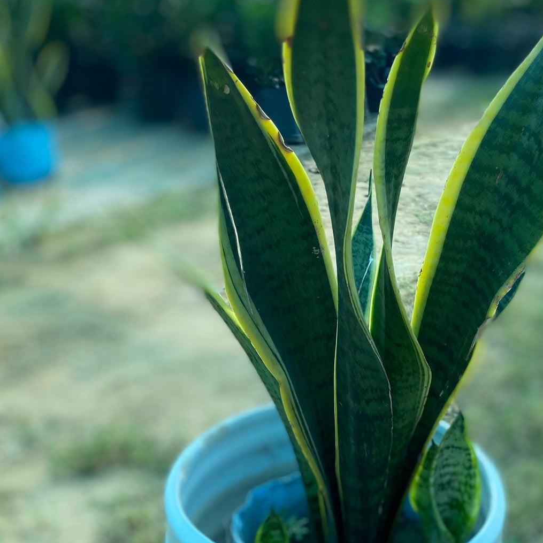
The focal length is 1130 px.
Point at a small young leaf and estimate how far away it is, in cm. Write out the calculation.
Position in the image: (364, 251)
Edges: (364, 313), (370, 171)
Apparent size = √((370 − 364)² + (313 − 171)²) = 142 px
True size ≈ 9.4 cm
Distance = focal length × true size / apparent size = 1130 × 9.4 / 142 = 74.8 cm
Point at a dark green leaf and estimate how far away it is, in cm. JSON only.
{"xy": [335, 159], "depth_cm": 59.6}
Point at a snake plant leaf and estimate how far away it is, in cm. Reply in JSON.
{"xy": [536, 137], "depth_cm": 65.6}
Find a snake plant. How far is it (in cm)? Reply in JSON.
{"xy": [470, 251], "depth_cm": 68.9}
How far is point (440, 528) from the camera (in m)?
0.755
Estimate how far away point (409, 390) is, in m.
0.683
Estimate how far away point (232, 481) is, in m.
0.853
